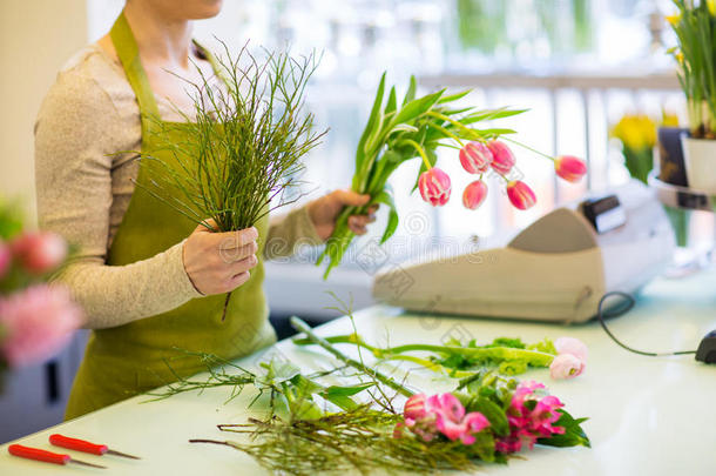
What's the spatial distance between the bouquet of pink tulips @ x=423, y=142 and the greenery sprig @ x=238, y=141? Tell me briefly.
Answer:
Looks like 32 cm.
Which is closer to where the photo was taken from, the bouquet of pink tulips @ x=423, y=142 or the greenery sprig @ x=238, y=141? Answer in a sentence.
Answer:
That's the greenery sprig.
